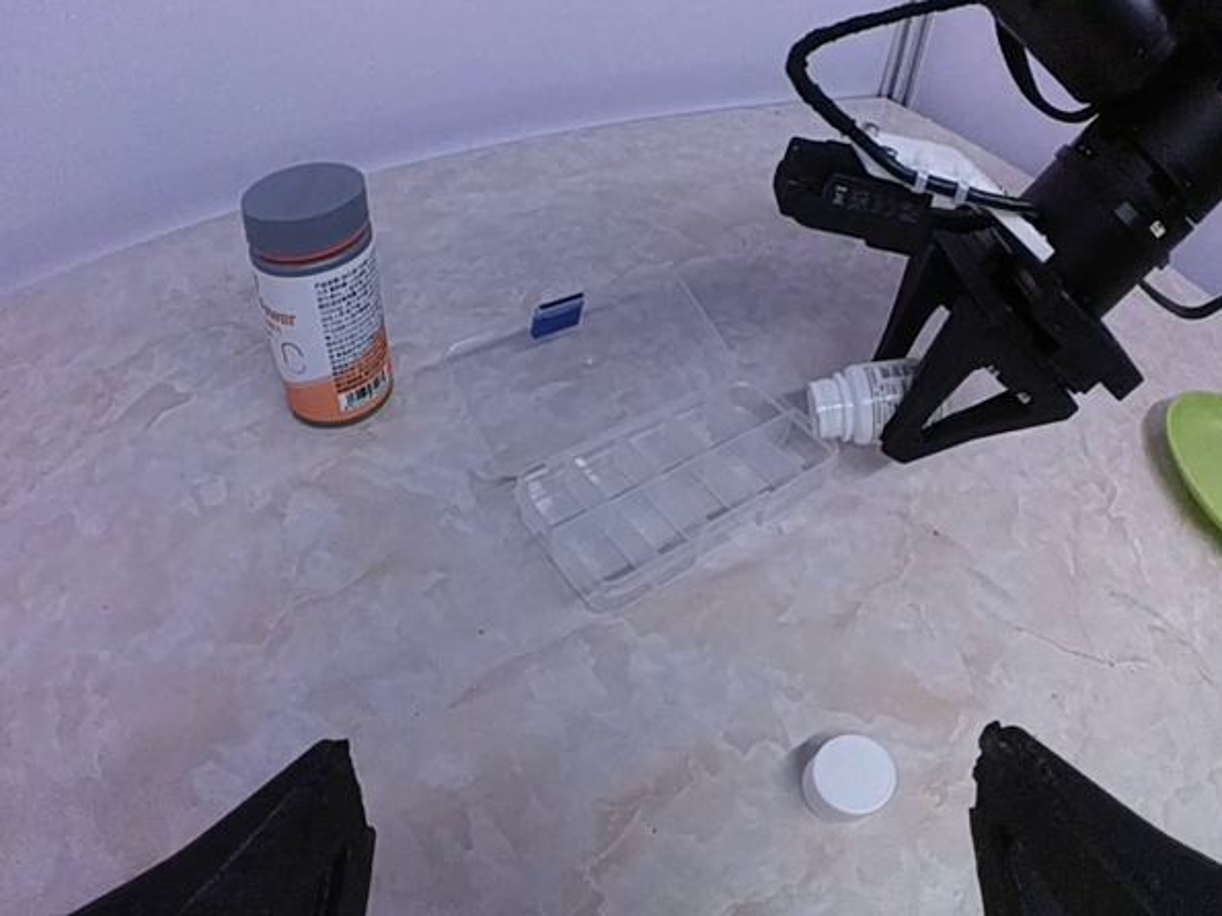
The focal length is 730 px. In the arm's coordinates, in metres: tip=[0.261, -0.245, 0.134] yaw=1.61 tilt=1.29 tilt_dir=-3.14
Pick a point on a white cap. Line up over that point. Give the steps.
White cap: at (851, 773)
Spot straight below the gripper: (619, 915)
Error right in the image: about 0.073 m
Error up in the image: about 0.042 m
Image right, in the arm's axes = (cos(yaw), sin(yaw)) = (cos(1.61), sin(1.61)) = (-0.039, 0.999)
Image up, in the arm's axes = (-sin(yaw), cos(yaw)) = (-0.999, -0.039)
Move = error right * image right + error up * image up = 0.073 * (-0.039, 0.999) + 0.042 * (-0.999, -0.039) = (-0.045, 0.071) m
Target = tip + move = (0.261, -0.245) + (-0.045, 0.071) = (0.216, -0.174) m
Distance to move = sqrt((-0.045)^2 + 0.071^2) = 0.084 m
Lined up before moving (within 0.02 m)? 0.084 >= 0.02, so no
